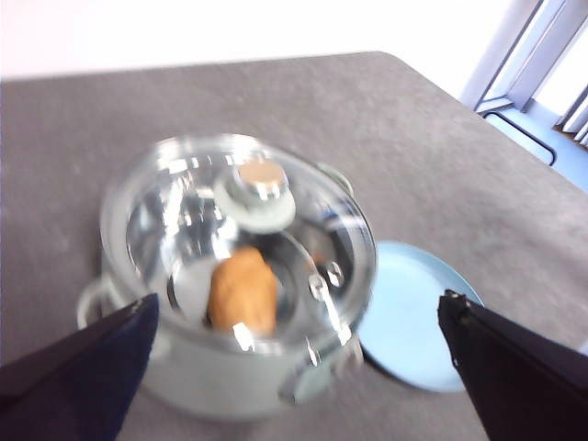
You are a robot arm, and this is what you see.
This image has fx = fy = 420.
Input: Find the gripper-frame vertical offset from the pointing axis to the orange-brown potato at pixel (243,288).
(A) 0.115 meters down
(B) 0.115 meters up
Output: A
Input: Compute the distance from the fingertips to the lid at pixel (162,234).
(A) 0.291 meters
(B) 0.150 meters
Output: A
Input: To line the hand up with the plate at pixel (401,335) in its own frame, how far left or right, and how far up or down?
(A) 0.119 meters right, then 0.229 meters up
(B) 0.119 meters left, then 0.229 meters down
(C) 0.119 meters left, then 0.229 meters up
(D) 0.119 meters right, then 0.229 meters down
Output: D
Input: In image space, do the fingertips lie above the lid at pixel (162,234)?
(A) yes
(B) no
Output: B
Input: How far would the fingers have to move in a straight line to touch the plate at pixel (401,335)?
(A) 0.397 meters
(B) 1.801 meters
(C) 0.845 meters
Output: A
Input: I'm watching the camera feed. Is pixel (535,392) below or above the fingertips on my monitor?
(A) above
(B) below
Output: B
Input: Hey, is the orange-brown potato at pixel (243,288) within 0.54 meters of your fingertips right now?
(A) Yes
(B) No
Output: A
